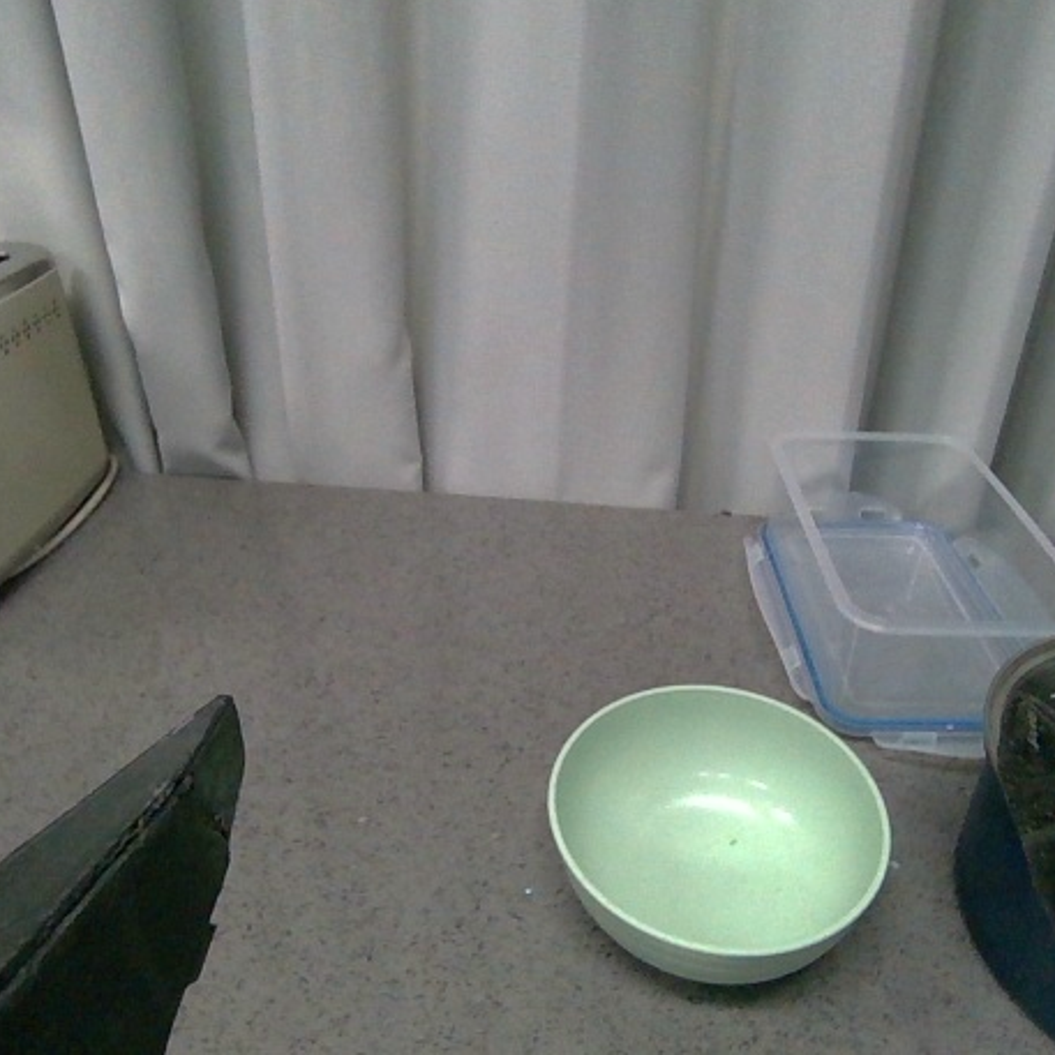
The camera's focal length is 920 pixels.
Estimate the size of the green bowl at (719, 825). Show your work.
Actual size ≈ 13.5 cm
Edges: (598, 711), (831, 944)
Apparent size = √((831 − 598)² + (944 − 711)²) = 330 px
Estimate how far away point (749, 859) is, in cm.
40.4
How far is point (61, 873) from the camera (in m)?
0.073
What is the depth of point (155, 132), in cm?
58.0
